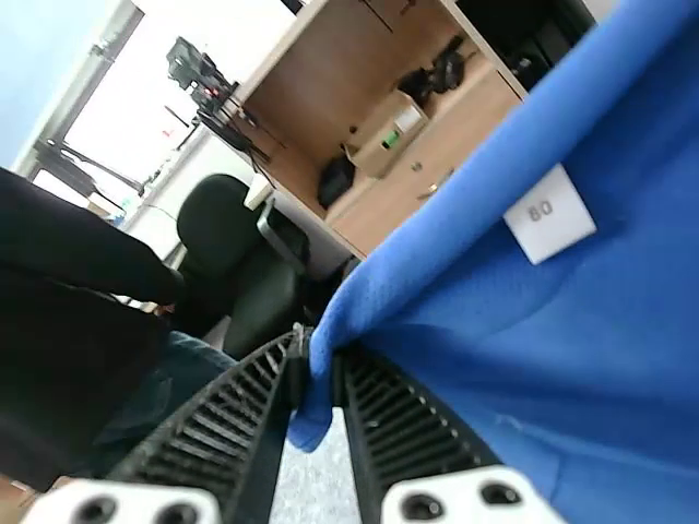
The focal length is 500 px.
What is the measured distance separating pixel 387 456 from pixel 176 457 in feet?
0.119

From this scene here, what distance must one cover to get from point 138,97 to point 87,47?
0.265 meters

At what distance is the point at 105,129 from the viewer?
2244 millimetres

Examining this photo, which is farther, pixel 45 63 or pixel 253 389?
pixel 45 63

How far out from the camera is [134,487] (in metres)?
0.075

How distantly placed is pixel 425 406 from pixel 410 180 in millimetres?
1254

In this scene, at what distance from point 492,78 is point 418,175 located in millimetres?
290

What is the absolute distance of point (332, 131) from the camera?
1.495m

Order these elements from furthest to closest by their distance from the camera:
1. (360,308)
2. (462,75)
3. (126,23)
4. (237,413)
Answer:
(126,23) → (462,75) → (360,308) → (237,413)

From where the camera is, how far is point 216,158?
7.287 ft

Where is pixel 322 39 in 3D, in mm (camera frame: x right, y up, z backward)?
(-34, 576, -1326)

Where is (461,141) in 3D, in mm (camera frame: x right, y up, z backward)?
(312, 286, -1237)

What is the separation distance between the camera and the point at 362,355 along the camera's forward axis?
121 mm

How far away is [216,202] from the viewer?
2.035 meters

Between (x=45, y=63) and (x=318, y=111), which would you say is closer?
(x=318, y=111)

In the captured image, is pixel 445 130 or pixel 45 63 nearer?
pixel 445 130

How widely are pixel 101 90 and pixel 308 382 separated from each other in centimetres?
237.8

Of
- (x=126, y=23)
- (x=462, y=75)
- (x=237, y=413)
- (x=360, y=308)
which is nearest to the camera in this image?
(x=237, y=413)

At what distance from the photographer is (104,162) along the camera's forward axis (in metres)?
2.333

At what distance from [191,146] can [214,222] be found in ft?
1.255

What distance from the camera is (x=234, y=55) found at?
2044 mm

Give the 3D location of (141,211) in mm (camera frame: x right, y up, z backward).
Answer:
(-922, 215, -2368)

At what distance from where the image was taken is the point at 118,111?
7.218 feet
